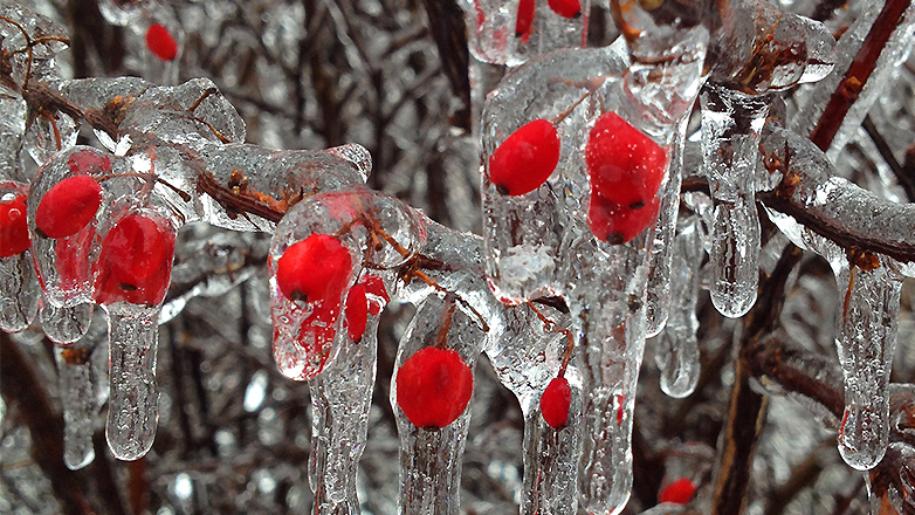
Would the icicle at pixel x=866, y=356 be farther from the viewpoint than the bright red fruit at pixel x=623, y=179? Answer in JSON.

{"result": true}

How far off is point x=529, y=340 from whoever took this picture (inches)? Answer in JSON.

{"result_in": 6.3}

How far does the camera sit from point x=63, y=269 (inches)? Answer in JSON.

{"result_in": 6.3}

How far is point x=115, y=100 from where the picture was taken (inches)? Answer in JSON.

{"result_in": 6.8}

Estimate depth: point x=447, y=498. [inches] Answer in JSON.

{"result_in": 6.6}

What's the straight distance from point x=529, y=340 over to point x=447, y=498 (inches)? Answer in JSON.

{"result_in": 0.9}

